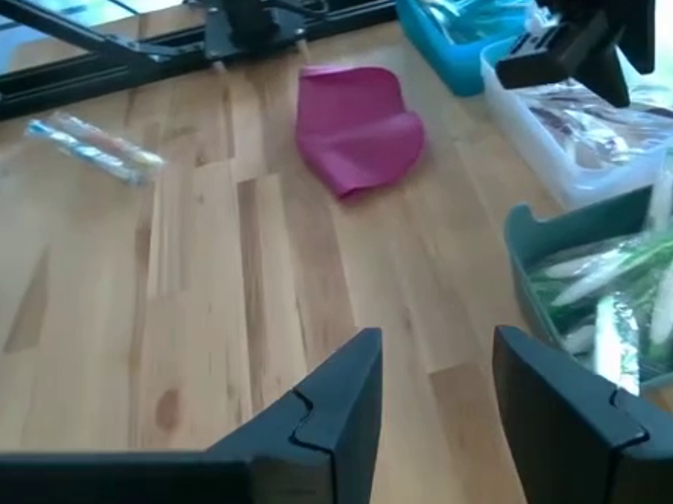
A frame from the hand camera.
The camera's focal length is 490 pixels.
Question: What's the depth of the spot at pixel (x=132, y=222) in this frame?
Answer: 51.7 centimetres

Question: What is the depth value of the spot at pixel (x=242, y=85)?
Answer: 61.6 centimetres

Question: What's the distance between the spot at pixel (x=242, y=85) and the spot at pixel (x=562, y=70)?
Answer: 42.0 centimetres

